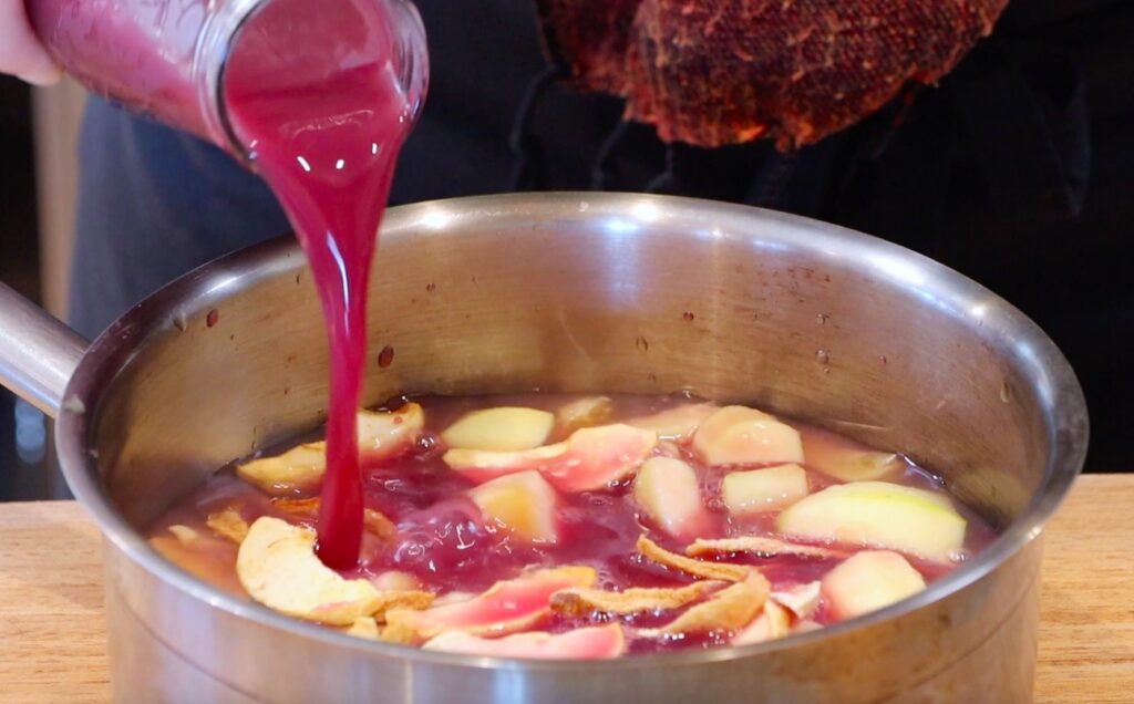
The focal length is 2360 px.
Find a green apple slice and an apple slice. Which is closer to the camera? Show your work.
Green apple slice: pixel (879, 518), depth ~ 59.1 cm
Apple slice: pixel (491, 607), depth ~ 53.6 cm
Comparison: 53.6 < 59.1
Answer: apple slice
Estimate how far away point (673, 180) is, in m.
0.705
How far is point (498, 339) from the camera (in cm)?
66.2
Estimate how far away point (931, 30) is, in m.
0.649
